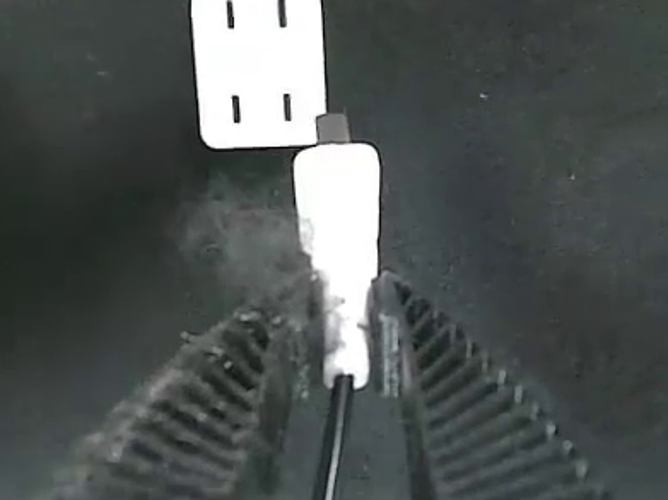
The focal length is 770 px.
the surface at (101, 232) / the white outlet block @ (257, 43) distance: 0.068 metres
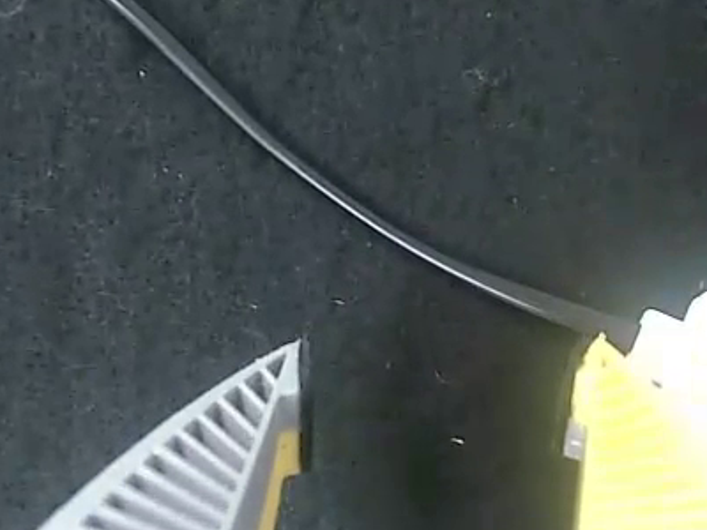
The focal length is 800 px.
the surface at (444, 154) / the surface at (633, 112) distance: 0.036 metres
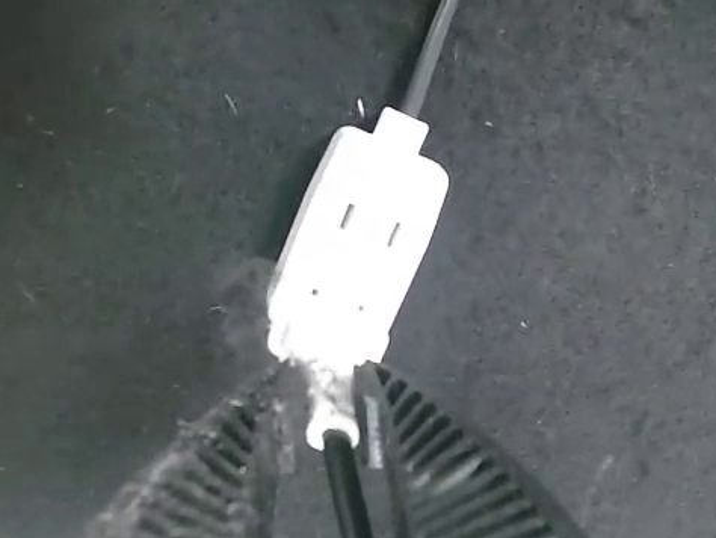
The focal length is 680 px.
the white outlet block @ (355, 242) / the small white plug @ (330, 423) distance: 0.047 metres
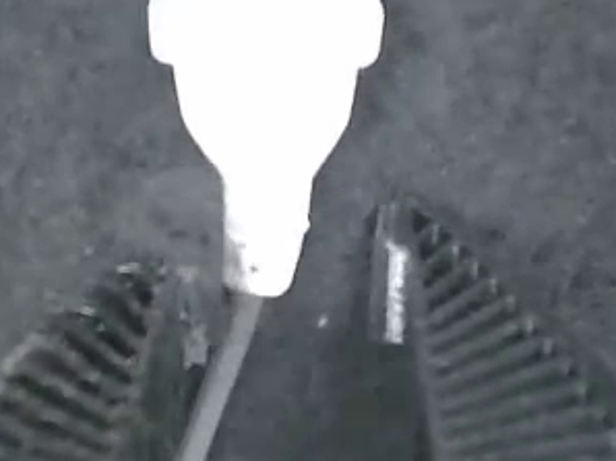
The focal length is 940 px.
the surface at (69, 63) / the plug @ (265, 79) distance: 0.023 metres
